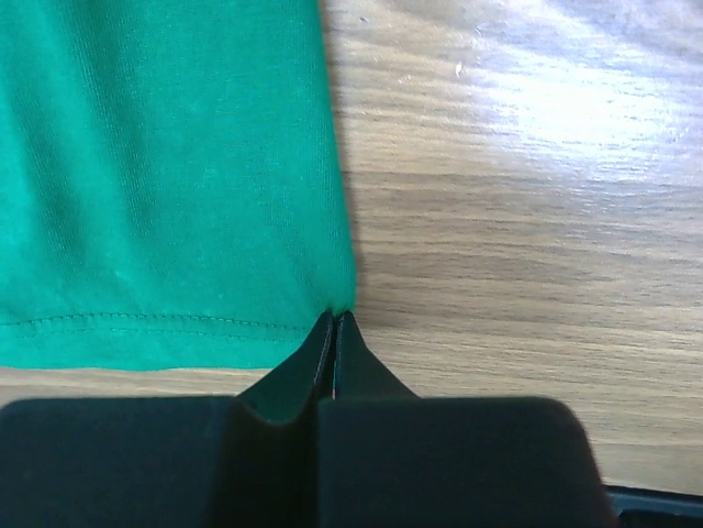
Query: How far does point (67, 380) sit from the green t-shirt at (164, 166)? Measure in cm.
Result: Roughly 12.9 centimeters.
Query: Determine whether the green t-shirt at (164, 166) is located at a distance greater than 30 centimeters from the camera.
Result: No.
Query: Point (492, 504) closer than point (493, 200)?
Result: Yes.
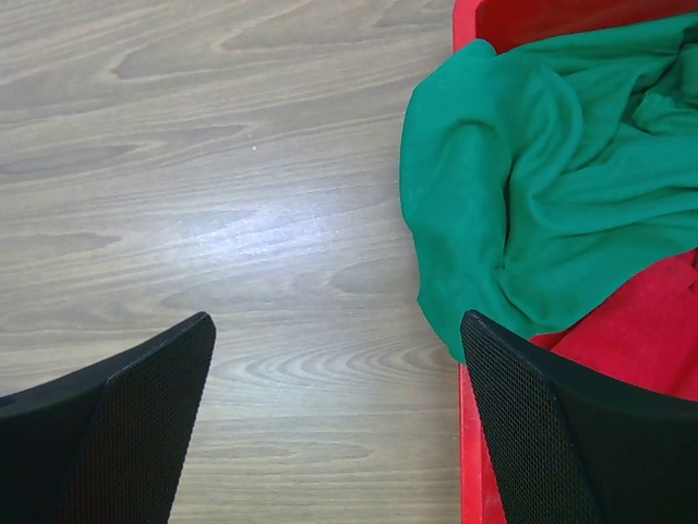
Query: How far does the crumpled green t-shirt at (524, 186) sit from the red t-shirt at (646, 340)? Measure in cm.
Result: Roughly 11.5 centimeters.
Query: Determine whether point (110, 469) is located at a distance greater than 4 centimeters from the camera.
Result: Yes.
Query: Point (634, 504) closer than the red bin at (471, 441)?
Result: Yes.
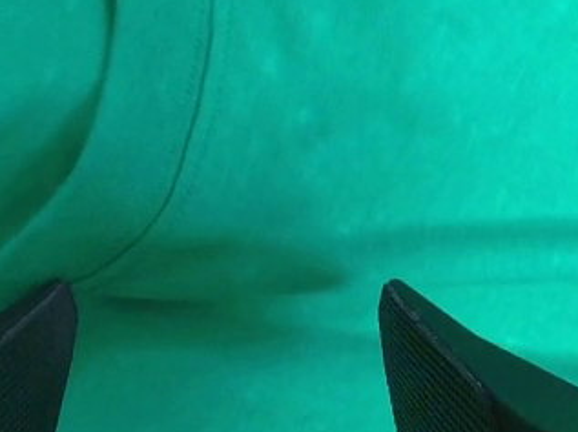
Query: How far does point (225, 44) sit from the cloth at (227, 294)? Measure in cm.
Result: Roughly 5.5 centimeters.
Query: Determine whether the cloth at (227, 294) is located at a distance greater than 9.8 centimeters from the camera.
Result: Yes.
